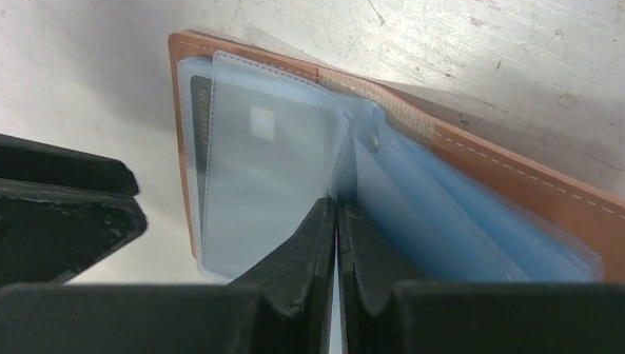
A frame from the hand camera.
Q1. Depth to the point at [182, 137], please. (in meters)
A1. 0.180

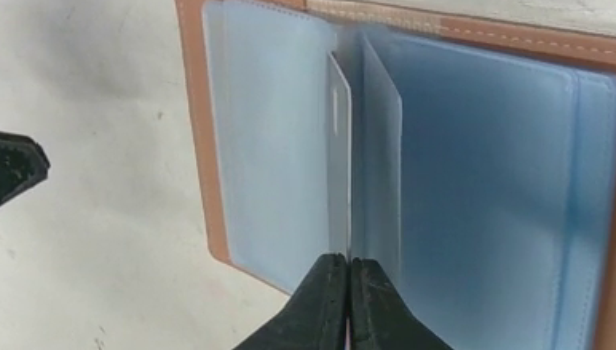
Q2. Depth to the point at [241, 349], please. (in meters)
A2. 0.092

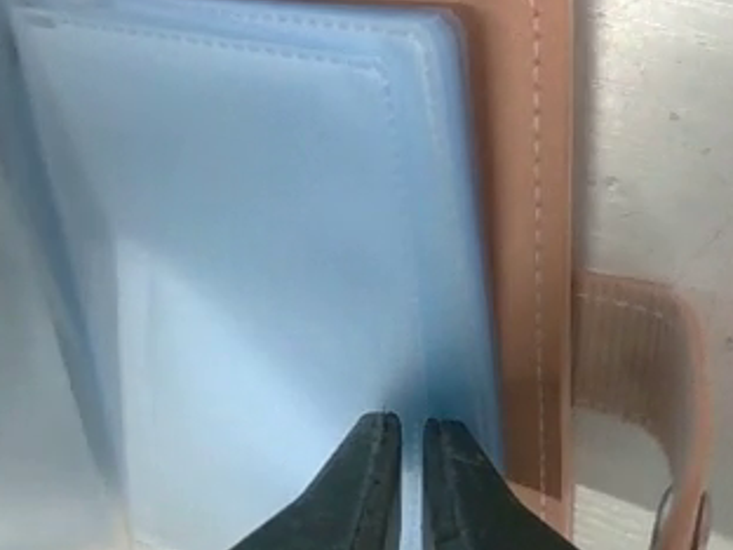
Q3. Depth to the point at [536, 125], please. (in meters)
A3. 0.122

